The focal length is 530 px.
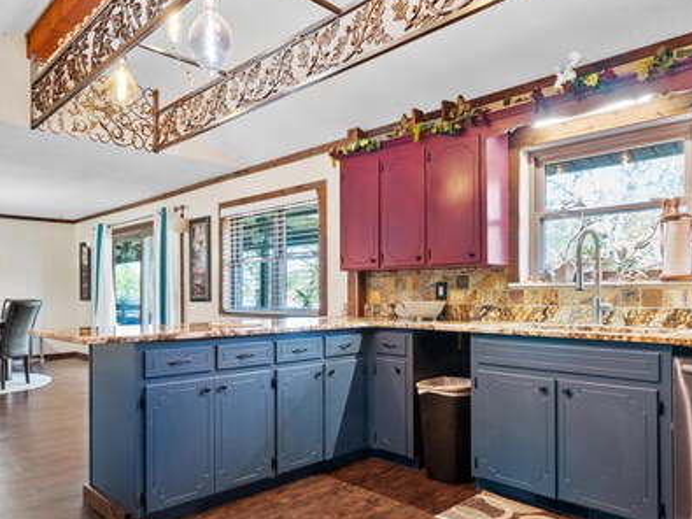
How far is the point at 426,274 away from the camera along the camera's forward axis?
4.03m

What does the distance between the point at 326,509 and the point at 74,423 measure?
2680 mm

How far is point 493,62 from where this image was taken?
11.3 feet

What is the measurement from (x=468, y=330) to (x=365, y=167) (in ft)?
5.11

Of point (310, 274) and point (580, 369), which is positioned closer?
point (580, 369)

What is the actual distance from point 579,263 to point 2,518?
337 cm

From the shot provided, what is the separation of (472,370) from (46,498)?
246 cm

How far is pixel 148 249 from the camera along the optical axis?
7.04 m

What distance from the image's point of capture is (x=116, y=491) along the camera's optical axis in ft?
7.98

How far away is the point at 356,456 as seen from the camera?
3529 millimetres

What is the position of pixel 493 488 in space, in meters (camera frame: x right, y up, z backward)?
(0.81, -1.28, -3.03)

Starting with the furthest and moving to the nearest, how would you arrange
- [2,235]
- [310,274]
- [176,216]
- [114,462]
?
1. [2,235]
2. [176,216]
3. [310,274]
4. [114,462]

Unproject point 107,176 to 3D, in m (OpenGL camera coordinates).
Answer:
(-2.60, 0.91, -5.56)

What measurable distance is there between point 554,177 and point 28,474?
3801mm

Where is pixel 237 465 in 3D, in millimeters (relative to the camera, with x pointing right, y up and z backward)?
(-587, -1108, -2741)

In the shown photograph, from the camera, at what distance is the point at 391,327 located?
350 centimetres

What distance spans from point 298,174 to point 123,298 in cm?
429

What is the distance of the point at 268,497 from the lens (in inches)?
111

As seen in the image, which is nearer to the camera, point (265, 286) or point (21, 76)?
point (21, 76)

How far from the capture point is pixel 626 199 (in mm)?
3344

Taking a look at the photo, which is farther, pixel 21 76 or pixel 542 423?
pixel 21 76

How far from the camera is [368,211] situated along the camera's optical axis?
4.02 meters

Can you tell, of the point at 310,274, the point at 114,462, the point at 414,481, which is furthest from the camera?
the point at 310,274
